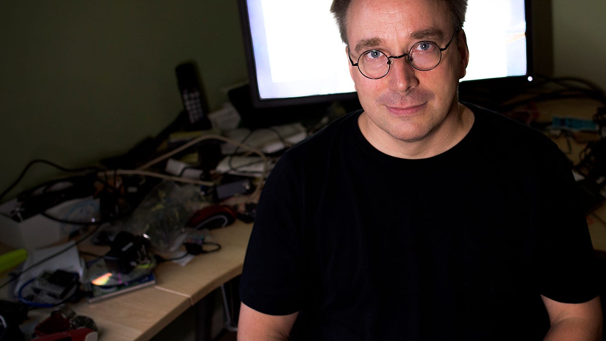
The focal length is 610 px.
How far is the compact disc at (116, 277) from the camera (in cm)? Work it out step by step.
Edge pixels: (87, 272), (151, 273)
Real size ≈ 13.8 cm
Size in pixels = √((151 − 87)² + (273 − 272)²) = 64 px
Depth = focal length × real size / size in pixels = 610 × 13.8 / 64 = 131.5 cm
